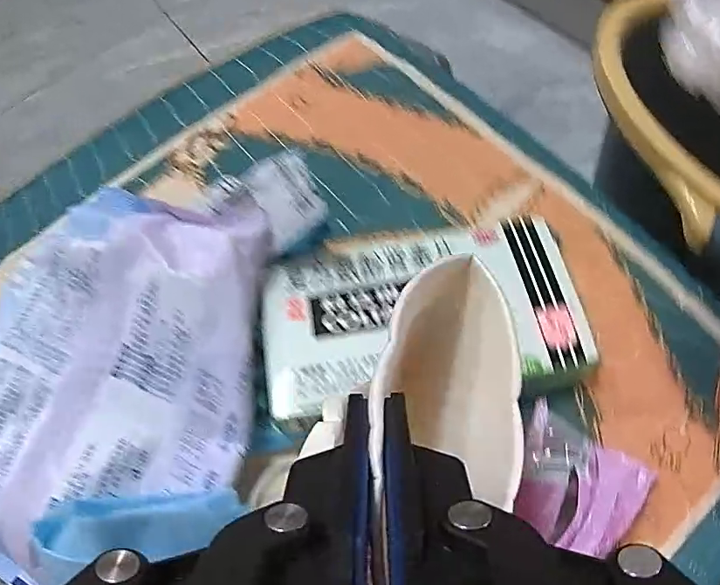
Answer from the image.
* **the squashed paper cup near (457,357) depth value (mm):** 142
* **the medicine box near (318,331) depth value (mm):** 208
* **the patterned cushion near (449,147) depth value (mm):** 280
* **the spot at pixel (496,249) depth value (mm):** 223
